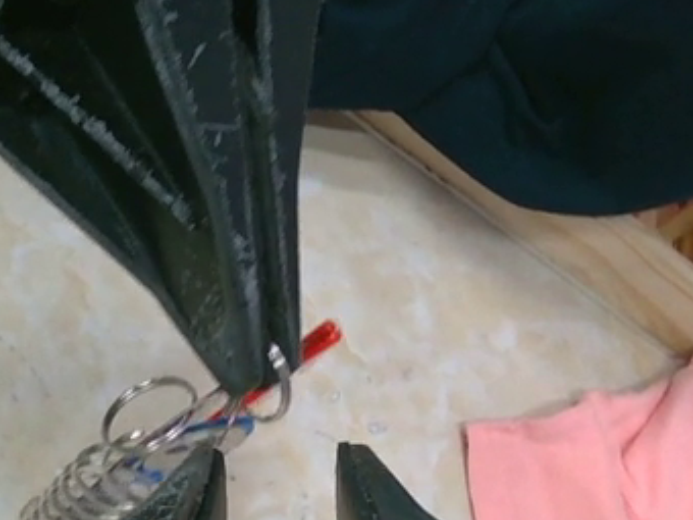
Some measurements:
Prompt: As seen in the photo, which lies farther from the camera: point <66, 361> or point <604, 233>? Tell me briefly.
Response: Point <604, 233>, it's more distant.

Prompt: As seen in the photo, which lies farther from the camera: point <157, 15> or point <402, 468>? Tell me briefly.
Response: Point <402, 468>, it's more distant.

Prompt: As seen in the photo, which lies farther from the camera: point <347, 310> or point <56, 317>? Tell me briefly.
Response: Point <347, 310>, it's more distant.

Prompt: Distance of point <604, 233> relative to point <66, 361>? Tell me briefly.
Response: Roughly 30.6 cm.

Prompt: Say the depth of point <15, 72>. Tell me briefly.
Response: Roughly 15.0 cm from the viewpoint.

